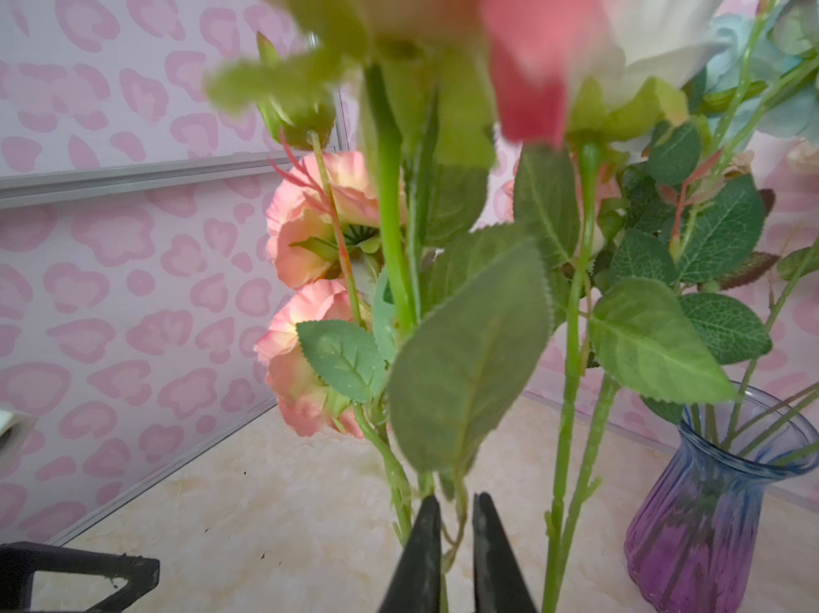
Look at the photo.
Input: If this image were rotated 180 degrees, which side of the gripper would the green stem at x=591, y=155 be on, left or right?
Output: left
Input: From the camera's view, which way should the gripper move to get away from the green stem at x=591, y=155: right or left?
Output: left
